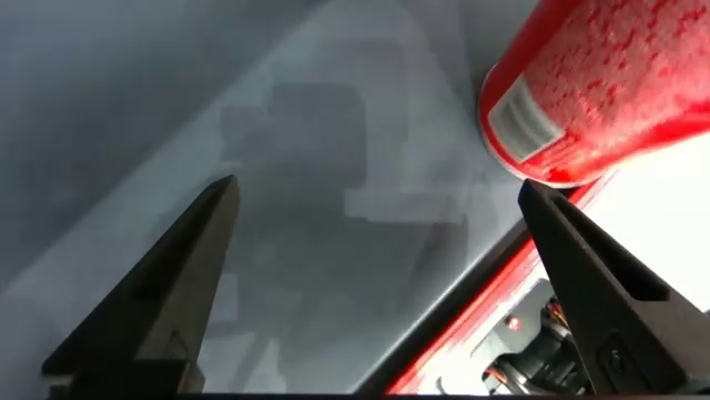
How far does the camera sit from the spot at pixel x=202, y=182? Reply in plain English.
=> Seen from the camera, the spot at pixel x=202, y=182 lies at a depth of 170 millimeters.
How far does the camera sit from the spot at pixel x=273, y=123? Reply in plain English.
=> Seen from the camera, the spot at pixel x=273, y=123 lies at a depth of 172 millimeters.
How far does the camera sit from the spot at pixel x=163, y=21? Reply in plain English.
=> Seen from the camera, the spot at pixel x=163, y=21 lies at a depth of 185 millimeters.
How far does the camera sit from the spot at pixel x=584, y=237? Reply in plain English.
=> Seen from the camera, the spot at pixel x=584, y=237 lies at a depth of 101 millimeters.
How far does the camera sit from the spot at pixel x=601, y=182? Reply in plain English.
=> Seen from the camera, the spot at pixel x=601, y=182 lies at a depth of 161 millimeters.
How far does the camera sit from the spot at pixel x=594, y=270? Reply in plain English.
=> Seen from the camera, the spot at pixel x=594, y=270 lies at a depth of 89 millimeters.
